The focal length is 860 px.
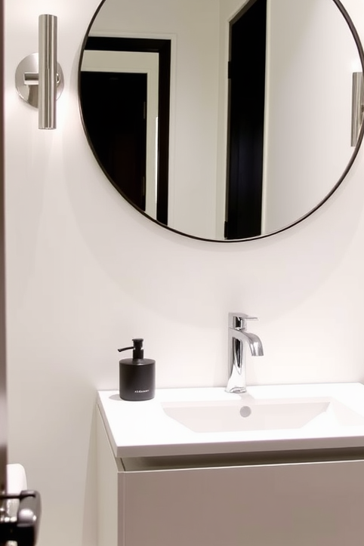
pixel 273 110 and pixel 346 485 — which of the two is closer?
pixel 346 485

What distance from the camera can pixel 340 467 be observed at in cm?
153

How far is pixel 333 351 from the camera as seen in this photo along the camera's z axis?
2.02m

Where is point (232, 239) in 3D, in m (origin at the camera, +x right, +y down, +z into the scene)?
(0.11, -0.08, 1.95)

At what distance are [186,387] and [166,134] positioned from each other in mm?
576

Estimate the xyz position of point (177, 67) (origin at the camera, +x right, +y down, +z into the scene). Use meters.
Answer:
(-0.01, -0.45, 1.90)

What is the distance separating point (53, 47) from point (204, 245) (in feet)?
1.79

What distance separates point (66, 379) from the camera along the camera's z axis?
6.28 ft

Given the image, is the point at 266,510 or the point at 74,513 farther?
the point at 74,513

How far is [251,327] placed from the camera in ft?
6.44

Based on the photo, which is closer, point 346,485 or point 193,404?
point 346,485

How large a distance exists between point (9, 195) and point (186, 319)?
1.57ft

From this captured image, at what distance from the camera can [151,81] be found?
1.90 metres

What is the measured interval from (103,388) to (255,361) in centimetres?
36

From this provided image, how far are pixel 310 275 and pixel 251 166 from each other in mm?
292

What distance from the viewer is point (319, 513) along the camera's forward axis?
5.03 feet

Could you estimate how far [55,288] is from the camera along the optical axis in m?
1.90

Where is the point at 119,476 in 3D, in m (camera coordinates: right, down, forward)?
(-0.11, 0.35, 1.47)

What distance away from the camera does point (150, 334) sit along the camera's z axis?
76.6 inches

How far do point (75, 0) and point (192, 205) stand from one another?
51 centimetres

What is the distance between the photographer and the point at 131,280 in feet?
6.34
